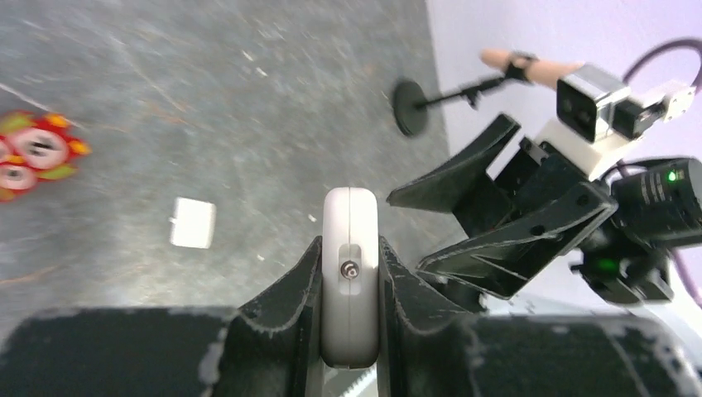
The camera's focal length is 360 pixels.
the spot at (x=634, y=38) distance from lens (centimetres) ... 63.0
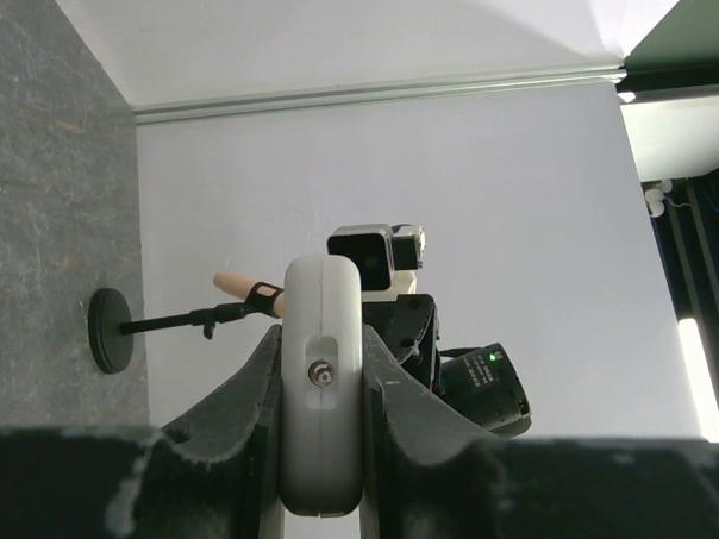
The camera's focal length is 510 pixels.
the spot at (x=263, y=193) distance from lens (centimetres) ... 93.6
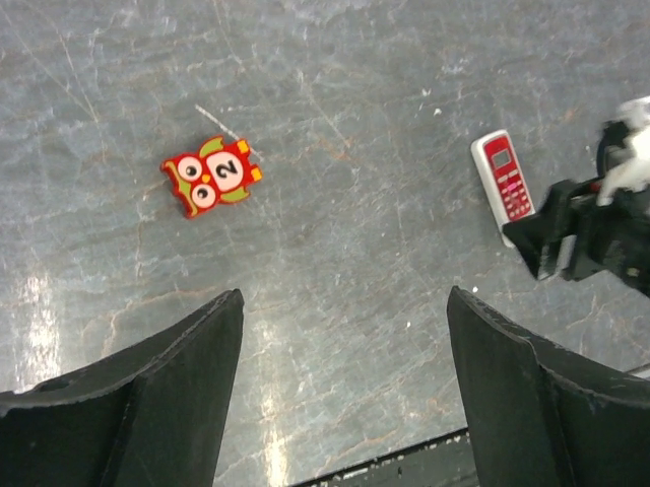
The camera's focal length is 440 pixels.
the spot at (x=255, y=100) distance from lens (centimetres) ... 38.9
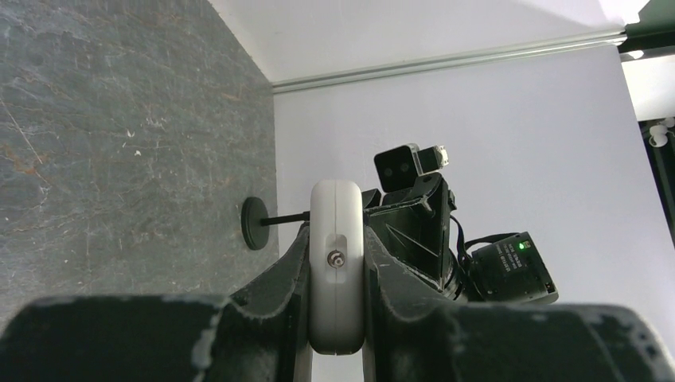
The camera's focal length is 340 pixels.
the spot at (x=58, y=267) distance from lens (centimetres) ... 31.0
